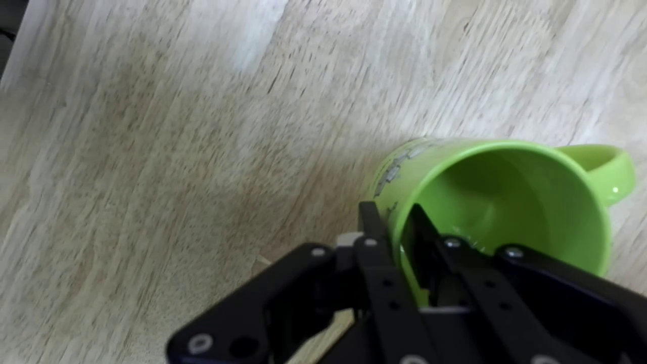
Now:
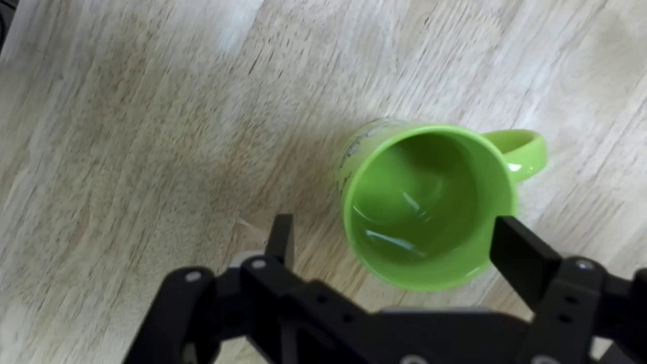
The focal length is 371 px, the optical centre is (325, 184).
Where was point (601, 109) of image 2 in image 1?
out of view
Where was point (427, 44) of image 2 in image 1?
[467, 53]
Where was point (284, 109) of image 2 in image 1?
[307, 131]
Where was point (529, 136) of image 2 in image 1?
[611, 151]
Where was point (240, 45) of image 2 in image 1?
[258, 62]
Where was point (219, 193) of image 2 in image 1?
[236, 228]
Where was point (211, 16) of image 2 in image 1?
[225, 32]
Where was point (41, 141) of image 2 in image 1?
[42, 175]
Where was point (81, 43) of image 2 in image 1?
[86, 67]
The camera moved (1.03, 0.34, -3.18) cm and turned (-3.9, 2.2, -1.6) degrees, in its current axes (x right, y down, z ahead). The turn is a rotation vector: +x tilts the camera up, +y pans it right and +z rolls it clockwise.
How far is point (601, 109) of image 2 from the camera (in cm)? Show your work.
In image 1: out of view, so can't triangulate
Depth by eye ~ 26.6 cm
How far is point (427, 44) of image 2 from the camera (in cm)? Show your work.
In image 1: (467, 53)
Lens distortion: small
With the camera's turn undone = (467, 53) rotated by (3.9, -2.2, 1.6) degrees = (458, 30)
Disparity in x = 458 - 427 = 31 px
Pixels from centre = 458 - 325 = 133 px
Depth = (focal length * move right - pixels from centre * move ahead) / disparity = (371 * 1.03 - 133 * (-3.18)) / 31 = (382.13 - (-422.94)) / 31 = 805.07 / 31 = 26.0 cm
